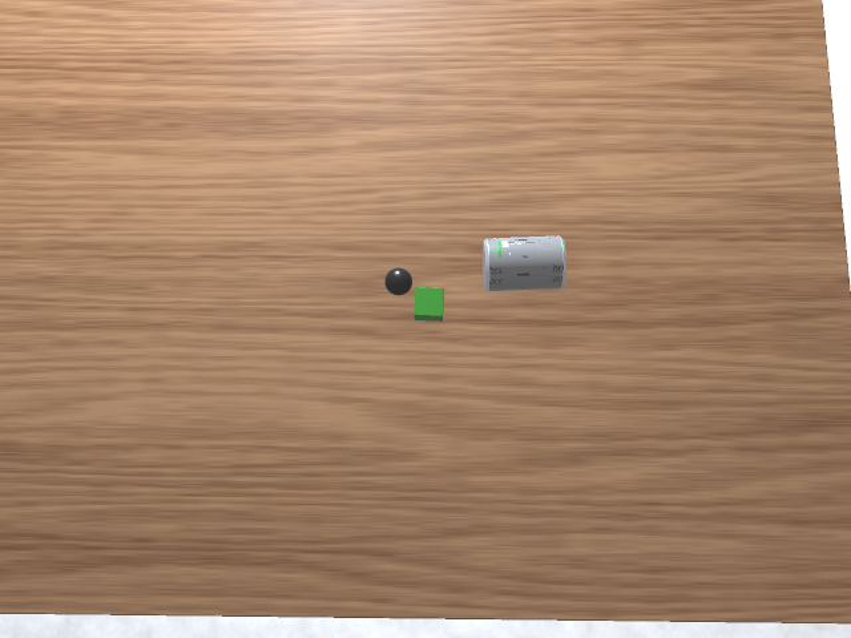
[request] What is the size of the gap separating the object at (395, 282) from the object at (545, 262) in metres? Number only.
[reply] 0.10
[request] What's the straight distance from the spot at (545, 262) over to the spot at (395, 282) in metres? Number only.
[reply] 0.21
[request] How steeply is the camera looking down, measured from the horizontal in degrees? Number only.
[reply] 79
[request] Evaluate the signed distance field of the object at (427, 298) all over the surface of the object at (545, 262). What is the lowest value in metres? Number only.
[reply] 0.06
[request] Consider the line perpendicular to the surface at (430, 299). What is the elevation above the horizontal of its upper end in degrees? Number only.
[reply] 90
